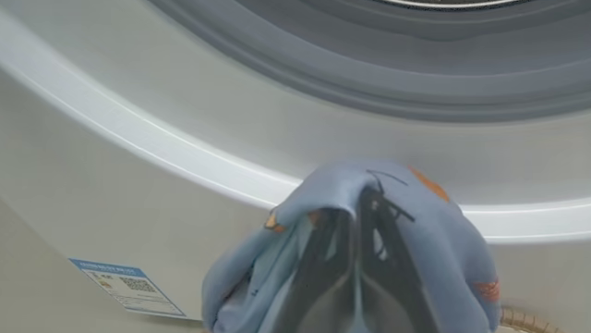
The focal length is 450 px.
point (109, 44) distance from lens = 8.8 inches
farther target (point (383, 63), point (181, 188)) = point (181, 188)
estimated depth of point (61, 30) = 8.6 inches
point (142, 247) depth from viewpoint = 13.5 inches
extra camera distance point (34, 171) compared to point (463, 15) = 2.6 inches
